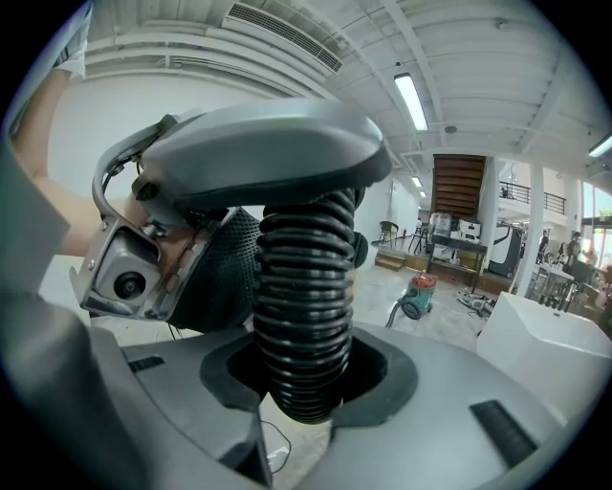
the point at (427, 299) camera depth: 1.27 m.
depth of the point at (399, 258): 2.90 m.
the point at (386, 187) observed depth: 3.83 m.
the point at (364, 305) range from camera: 1.56 m.
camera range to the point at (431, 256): 2.23 m.
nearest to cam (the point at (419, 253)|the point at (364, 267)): The point at (364, 267).
